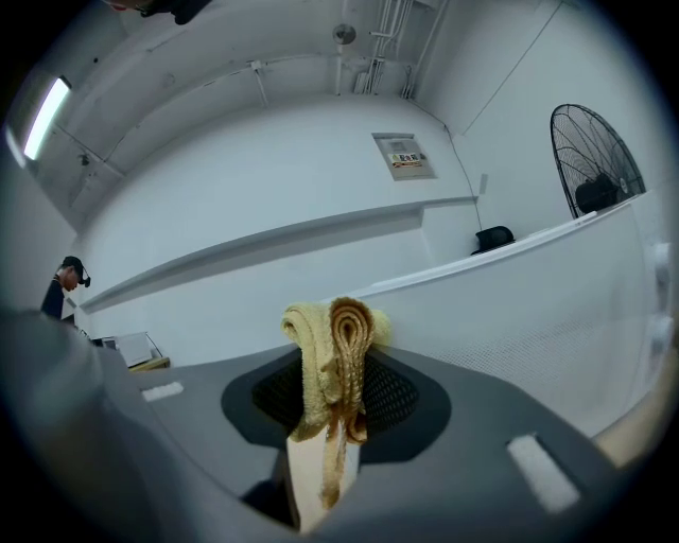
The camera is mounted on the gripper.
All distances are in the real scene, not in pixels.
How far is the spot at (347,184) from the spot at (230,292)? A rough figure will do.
About 115 cm.
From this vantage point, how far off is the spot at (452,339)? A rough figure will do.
Roughly 10 cm.
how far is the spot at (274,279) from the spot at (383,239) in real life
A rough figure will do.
84 cm or so.
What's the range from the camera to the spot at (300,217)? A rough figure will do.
99 cm.
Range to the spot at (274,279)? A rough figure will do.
Approximately 107 cm.
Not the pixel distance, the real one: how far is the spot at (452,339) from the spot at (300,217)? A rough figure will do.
About 102 cm.
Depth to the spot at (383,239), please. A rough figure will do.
Looks like 116 cm.
